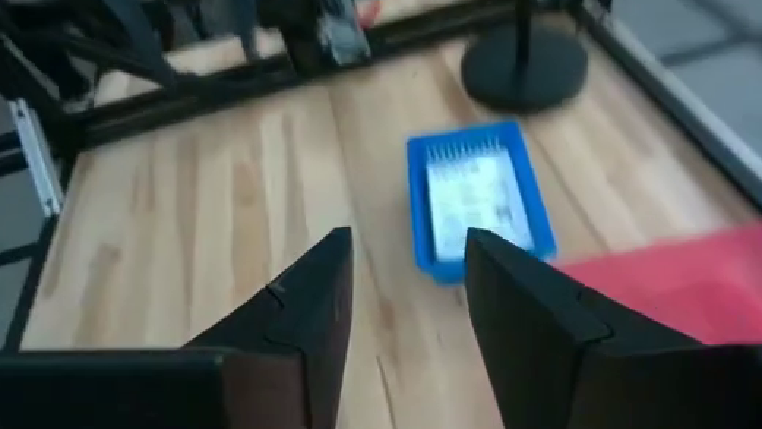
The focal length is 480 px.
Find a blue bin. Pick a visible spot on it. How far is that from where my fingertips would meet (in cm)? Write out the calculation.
Where the fingertips would meet: at (418, 253), depth ≈ 10.9 cm
Blue bin: at (476, 196), depth ≈ 45.4 cm
Ahead = object depth - fingertip depth = 45.4 - 10.9 = 34.5 cm
Right of the fingertips ≈ 8.8 cm
Down from the fingertips ≈ 0.5 cm
Straight-line distance = √(ahead² + right² + down²) = √(34.5² + 8.8² + 0.5²) = 35.6 cm
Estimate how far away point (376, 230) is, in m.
0.497
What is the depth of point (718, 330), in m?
0.370
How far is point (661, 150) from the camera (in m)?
0.489
